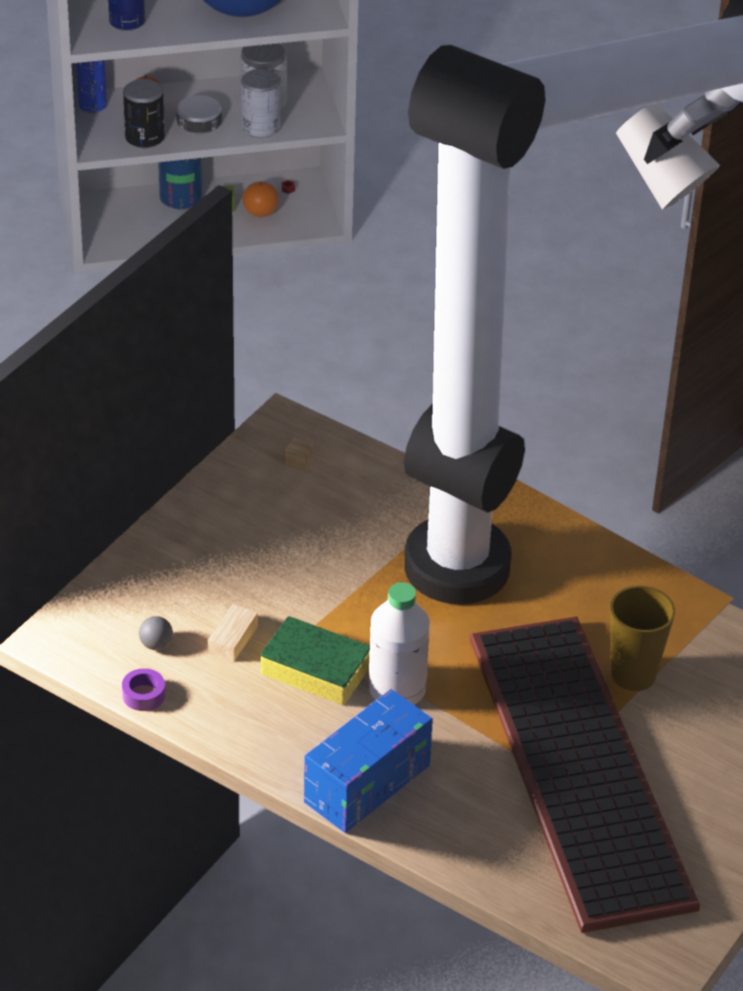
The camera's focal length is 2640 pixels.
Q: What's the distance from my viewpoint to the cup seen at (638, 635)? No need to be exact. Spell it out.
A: Ten feet.
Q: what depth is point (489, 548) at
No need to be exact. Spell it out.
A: Ten feet.
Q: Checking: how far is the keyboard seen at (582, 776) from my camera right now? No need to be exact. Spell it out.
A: Nine feet.
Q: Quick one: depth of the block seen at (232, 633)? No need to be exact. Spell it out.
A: Ten feet.
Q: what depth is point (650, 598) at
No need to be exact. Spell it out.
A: Ten feet.
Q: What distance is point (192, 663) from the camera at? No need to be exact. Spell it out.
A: Ten feet.
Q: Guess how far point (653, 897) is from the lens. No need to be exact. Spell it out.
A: Nine feet.
